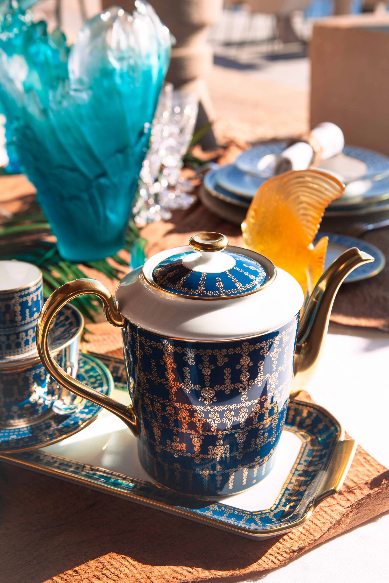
The rolled white napkin located at (307, 152) is how far from the crystal glass located at (178, 150)?
=> About 288 millimeters
Is the amber glass fish sculpture nearer to the point the photo was taken from than the rolled white napkin?
=> Yes
Not the pixel distance, the real one: how far is the amber glass fish sculpture located at (292, 223) from the blue and gold teapot located at (209, 358)?
=> About 196 millimeters
What's the distance to the crystal glass located at (178, 150) from the camera position?
=> About 1167 millimeters
Pick the nearer of the surface at (83, 157) and the blue and gold teapot.
=> The blue and gold teapot
How far would I have to move to get from the surface at (110, 476) to the surface at (83, 157) in a straight line?
=> About 415 millimeters
